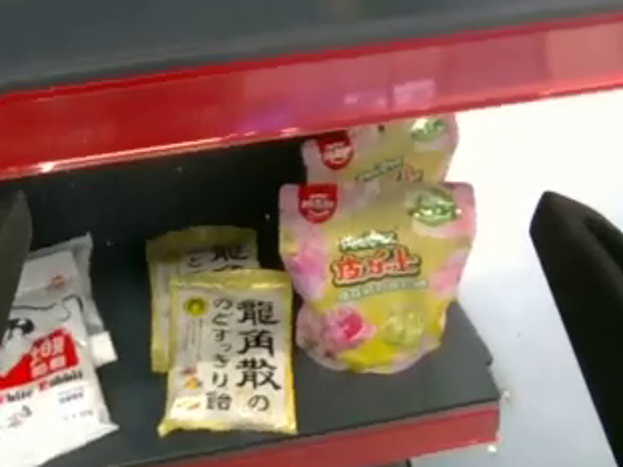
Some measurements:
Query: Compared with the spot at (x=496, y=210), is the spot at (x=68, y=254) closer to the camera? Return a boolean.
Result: true
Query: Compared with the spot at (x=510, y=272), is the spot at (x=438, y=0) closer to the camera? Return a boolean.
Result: true
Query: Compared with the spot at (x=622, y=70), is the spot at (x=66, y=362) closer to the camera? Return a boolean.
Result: false
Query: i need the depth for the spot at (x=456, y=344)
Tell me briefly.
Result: That's 72.6 cm.
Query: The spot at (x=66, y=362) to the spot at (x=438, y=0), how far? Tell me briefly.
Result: I'd say 49.0 cm.
